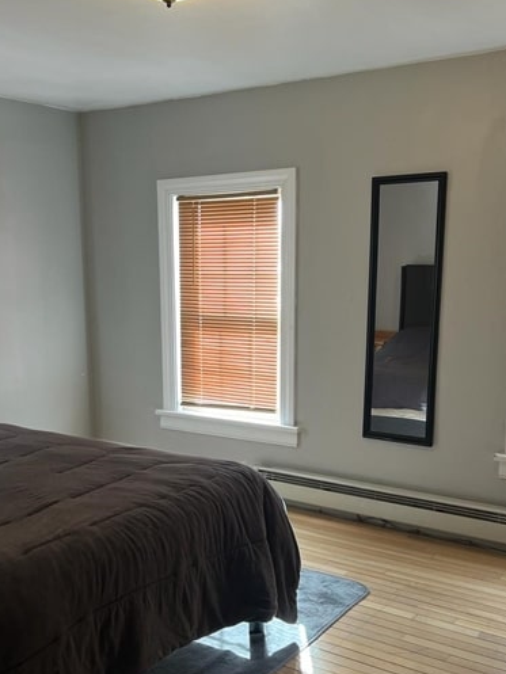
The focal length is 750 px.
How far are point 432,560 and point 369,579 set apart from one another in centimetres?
44

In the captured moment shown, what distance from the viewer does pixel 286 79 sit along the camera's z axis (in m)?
4.44

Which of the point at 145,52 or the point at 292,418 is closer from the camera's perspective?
the point at 145,52

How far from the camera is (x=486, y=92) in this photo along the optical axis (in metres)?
3.94

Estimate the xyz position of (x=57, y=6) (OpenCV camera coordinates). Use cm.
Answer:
(-79, -133, 313)

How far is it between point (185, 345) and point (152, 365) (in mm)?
308

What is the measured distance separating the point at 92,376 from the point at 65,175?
1443mm

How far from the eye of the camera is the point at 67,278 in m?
5.31

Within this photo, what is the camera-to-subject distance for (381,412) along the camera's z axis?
4.34 m

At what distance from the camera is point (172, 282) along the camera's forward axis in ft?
16.7

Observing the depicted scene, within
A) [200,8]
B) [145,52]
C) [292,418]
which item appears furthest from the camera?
[292,418]

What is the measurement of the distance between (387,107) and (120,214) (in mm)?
2006

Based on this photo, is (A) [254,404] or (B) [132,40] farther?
(A) [254,404]

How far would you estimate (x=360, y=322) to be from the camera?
4385 millimetres

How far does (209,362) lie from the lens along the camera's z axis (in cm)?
505

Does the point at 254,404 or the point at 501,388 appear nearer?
the point at 501,388

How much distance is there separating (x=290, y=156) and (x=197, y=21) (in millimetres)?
1315

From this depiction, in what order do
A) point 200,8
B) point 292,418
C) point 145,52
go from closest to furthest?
point 200,8, point 145,52, point 292,418

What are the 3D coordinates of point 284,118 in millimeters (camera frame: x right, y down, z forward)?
(180, -1279, 4553)

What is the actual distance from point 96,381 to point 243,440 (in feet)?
4.36

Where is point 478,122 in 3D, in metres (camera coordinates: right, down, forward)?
(1.14, -1.08, 3.97)

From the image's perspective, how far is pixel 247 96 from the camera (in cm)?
468

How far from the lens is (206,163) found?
489 centimetres
